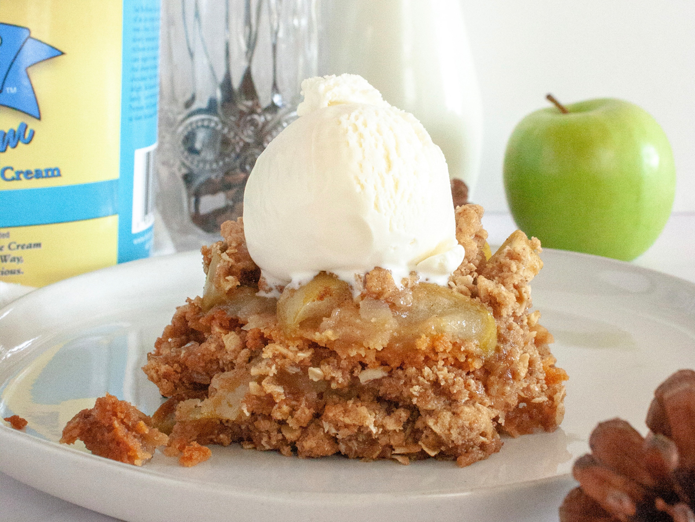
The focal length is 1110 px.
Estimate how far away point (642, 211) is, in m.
0.464
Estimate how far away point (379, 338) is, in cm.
27.9
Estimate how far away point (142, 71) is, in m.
0.391
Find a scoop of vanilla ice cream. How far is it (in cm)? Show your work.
Position in the image: (350, 191)
Endpoints: (256, 166), (454, 220)
Apparent span = sqrt((454 - 256)**2 + (220 - 166)**2) = 205 px
Real span ~ 5.4 cm
Depth = focal length * real span / apparent span = 1110 * 5.4 / 205 = 29.2 cm
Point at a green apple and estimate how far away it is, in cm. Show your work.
Position in the image: (591, 177)
Endpoints: (505, 155), (672, 198)
Apparent span = sqrt((672 - 505)**2 + (198 - 155)**2) = 172 px
Real span ~ 7.2 cm
Depth = focal length * real span / apparent span = 1110 * 7.2 / 172 = 46.5 cm
